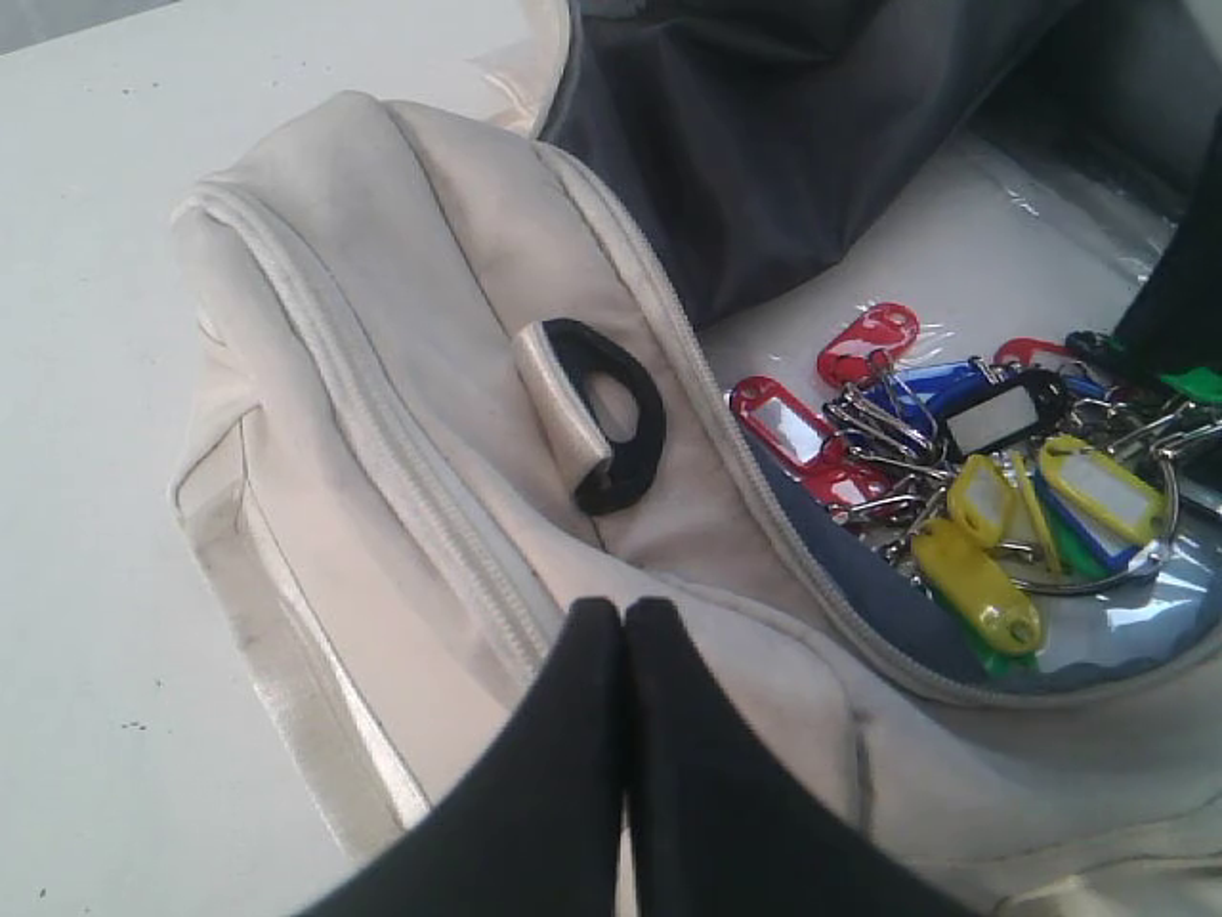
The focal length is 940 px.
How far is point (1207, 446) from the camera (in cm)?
32.4
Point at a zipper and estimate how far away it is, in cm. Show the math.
Location: (485, 572)
Edges: (349, 445), (405, 405)
Apparent span = sqrt((405 - 349)**2 + (445 - 405)**2) = 69 px
True span ~ 1.3 cm
Distance from the camera = focal length * true span / apparent span = 940 * 1.3 / 69 = 17.7 cm
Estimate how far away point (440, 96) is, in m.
0.537
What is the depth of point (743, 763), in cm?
7.9
